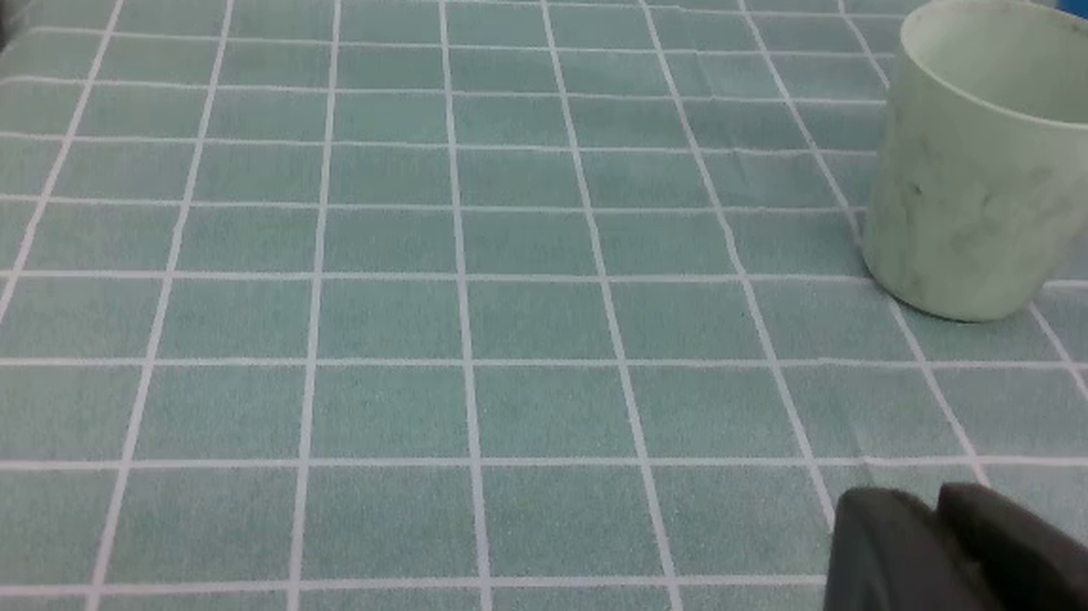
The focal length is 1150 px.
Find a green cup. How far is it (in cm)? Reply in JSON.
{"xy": [984, 161], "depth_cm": 33.8}
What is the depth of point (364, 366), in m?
0.353
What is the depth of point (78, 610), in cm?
28.3
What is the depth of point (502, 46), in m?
0.514
